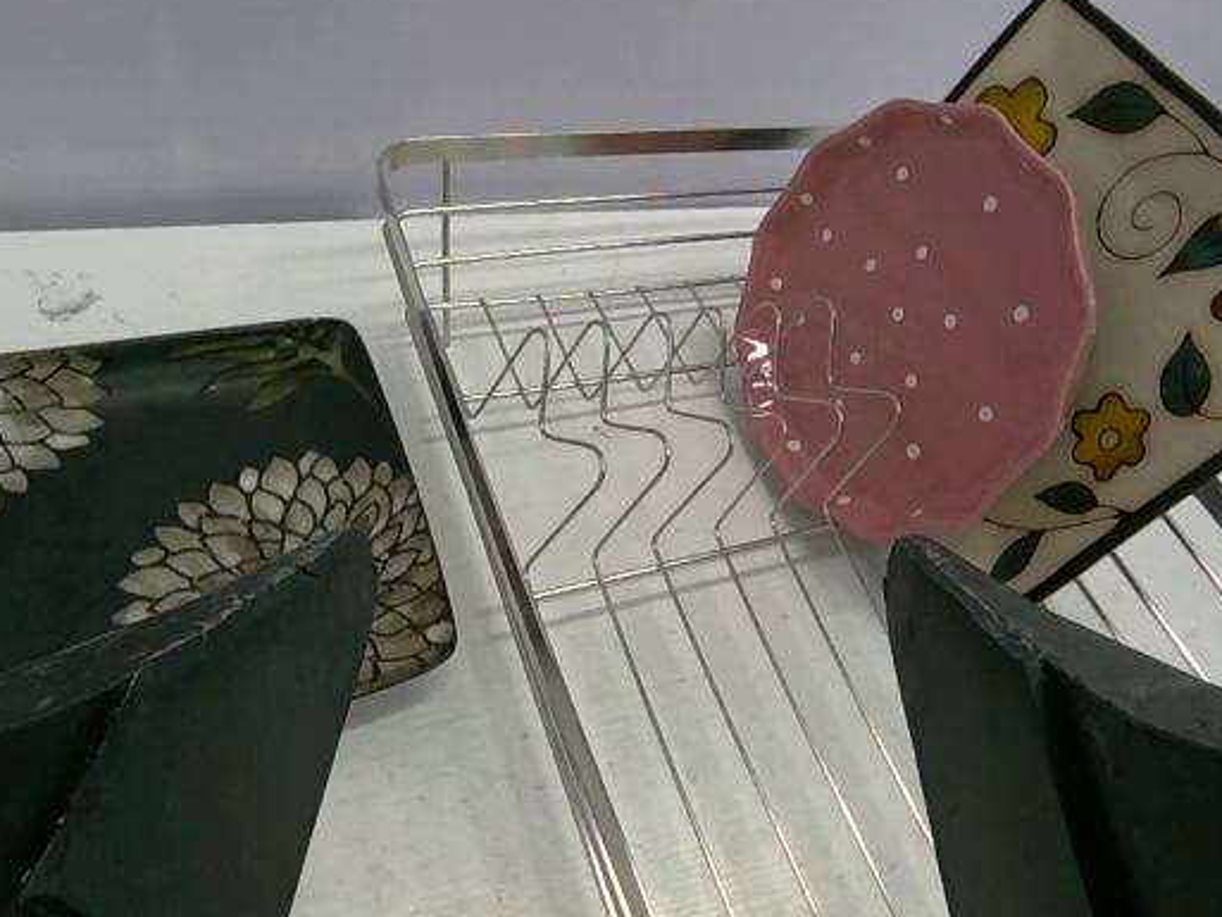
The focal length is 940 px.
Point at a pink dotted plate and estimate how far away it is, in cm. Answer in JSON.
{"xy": [918, 308], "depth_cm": 41.7}
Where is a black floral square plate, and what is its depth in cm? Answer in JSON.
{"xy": [96, 487], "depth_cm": 38.5}
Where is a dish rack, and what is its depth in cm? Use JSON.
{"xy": [694, 620], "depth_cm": 42.9}
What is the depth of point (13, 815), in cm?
6.8
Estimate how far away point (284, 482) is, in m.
0.409
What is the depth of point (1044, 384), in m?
0.366
